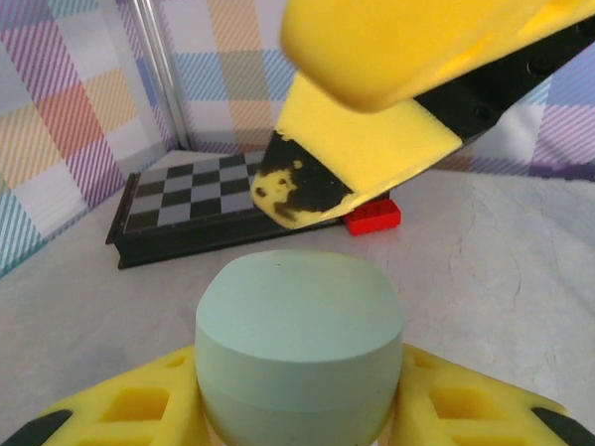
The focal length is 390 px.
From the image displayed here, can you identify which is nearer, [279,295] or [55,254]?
[279,295]

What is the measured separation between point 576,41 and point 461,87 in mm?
30

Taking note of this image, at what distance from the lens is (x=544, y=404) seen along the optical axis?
61 millimetres

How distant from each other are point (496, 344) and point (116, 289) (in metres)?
0.40

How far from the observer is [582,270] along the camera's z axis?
0.39 m

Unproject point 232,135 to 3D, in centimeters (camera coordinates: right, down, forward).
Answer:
(-12.9, -17.5, 78.1)

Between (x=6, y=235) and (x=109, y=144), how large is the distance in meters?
0.22

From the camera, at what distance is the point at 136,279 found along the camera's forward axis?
459mm

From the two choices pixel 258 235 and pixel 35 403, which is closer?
pixel 35 403

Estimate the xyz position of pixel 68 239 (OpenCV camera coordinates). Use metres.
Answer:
(-0.324, 0.024, 0.545)

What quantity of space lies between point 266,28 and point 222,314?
66.1 centimetres

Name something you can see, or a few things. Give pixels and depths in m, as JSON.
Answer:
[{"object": "pale green charging case", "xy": [297, 325], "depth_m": 0.063}]

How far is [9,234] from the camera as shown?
51.7 centimetres

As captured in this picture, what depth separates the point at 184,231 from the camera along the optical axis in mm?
466

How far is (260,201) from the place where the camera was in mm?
96

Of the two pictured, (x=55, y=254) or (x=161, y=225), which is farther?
(x=55, y=254)

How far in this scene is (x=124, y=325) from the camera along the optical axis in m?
0.40

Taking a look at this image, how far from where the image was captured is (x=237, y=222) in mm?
473
